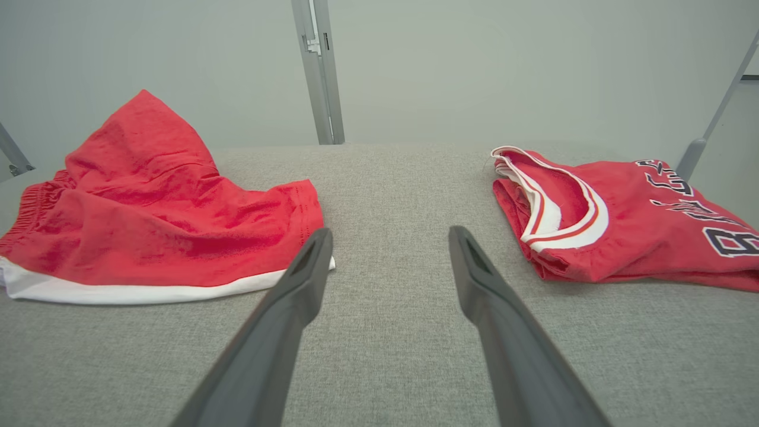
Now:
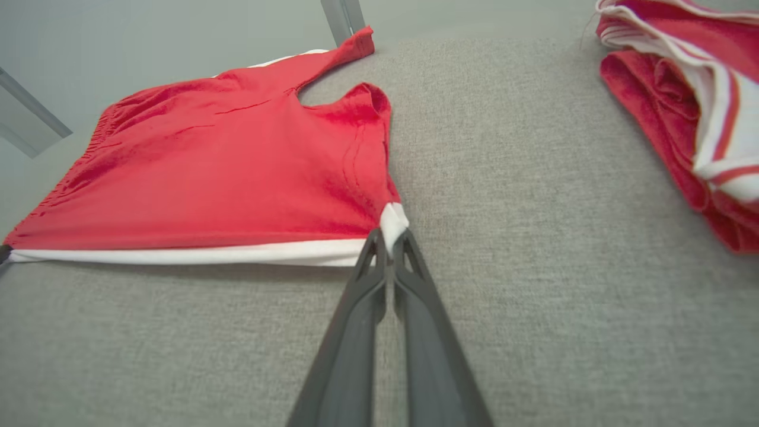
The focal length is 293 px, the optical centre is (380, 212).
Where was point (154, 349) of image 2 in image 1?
[209, 326]
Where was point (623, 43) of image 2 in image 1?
[505, 174]
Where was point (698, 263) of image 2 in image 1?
[527, 284]
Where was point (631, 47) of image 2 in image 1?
[508, 177]
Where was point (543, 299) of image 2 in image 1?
[454, 298]
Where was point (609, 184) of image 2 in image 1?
[490, 246]
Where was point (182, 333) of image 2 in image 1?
[232, 316]
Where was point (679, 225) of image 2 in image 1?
[520, 267]
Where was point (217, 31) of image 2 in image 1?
[217, 104]
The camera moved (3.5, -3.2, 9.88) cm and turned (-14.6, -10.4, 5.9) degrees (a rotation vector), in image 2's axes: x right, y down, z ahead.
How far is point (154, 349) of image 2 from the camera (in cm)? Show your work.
Same point in image 1: (209, 326)
Lens distortion: too large to triangulate
Depth ≈ 13.7 cm
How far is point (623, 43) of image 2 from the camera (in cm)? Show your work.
Same point in image 1: (505, 174)
Lens distortion: too large to triangulate
Depth ≈ 16.8 cm
